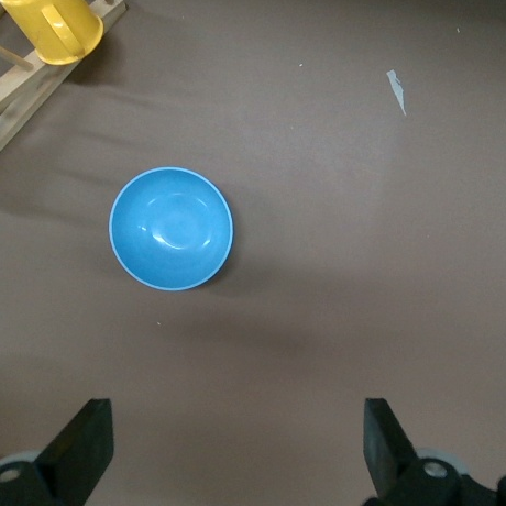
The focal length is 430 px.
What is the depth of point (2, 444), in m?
0.550
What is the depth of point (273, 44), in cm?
49.2
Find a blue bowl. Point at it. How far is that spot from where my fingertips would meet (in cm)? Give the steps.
Where the fingertips would meet: pixel (239, 407), depth ≈ 16.4 cm
Blue bowl: pixel (172, 229), depth ≈ 50.3 cm
Ahead = object depth - fingertip depth = 50.3 - 16.4 = 33.9 cm
Right of the fingertips ≈ -10.1 cm
Down from the fingertips ≈ -8.3 cm
Straight-line distance = √(ahead² + right² + down²) = √(33.9² + (-10.1)² + (-8.3)²) = 36.3 cm
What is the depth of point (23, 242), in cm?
52.0
